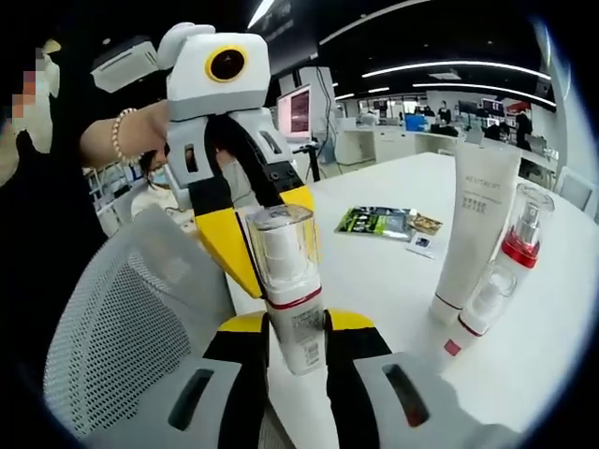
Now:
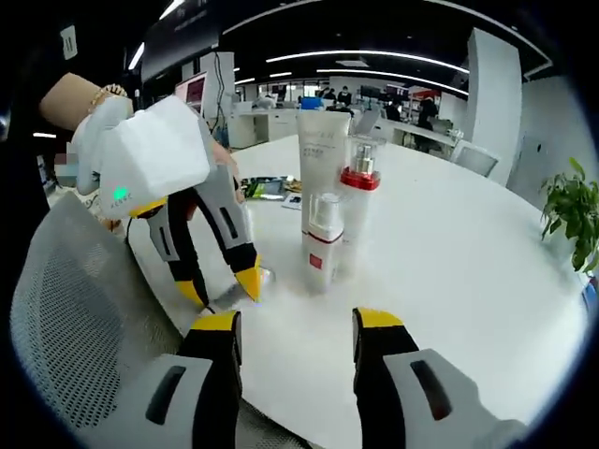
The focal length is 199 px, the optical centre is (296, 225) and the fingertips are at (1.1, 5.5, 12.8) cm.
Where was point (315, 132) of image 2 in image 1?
[479, 179]
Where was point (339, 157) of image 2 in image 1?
[503, 216]
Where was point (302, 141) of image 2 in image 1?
[462, 188]
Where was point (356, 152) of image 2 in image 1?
[523, 212]
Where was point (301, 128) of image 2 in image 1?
[462, 171]
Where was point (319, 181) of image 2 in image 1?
[477, 243]
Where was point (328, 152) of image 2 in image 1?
[491, 207]
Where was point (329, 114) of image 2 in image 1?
[496, 155]
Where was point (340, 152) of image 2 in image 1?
[505, 210]
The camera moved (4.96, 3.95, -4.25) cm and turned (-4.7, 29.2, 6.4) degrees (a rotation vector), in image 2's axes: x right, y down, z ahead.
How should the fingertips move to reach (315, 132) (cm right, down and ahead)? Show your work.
Match in image 1: (479, 179)
Lens distortion: too large to triangulate
Depth: about 19.2 cm
Right of the camera: about 2.0 cm
Down from the camera: about -9.8 cm
Offset = (right, down, depth) - fingertips = (2.0, -9.8, 19.2) - (1.1, 5.5, 12.8) = (0.9, -15.3, 6.4) cm
Would the fingertips close on that exact spot? no
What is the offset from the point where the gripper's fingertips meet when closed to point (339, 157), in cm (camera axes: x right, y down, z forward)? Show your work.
Match in image 1: (503, 216)
Lens distortion: large, but it mostly cancels out here
Without the rotation = (503, 216) rotated by (4.7, -29.2, -6.4) degrees = (355, 192)
Shift in y = 192 - 157 = 35 px
Pixels from centre = 192 - 225 = -33 px
Depth = (focal length * move down - pixels from centre * move ahead) / shift = (199 * 3.95 - (-33) * (-4.25)) / 35 = (786.05 - 140.25) / 35 = 645.8 / 35 = 18.5 cm
Right of the camera: about 4.2 cm
Down from the camera: about -6.7 cm
Offset = (right, down, depth) - fingertips = (4.2, -6.7, 18.5) - (1.1, 5.5, 12.8) = (3.1, -12.2, 5.7) cm
Would the fingertips close on that exact spot? no
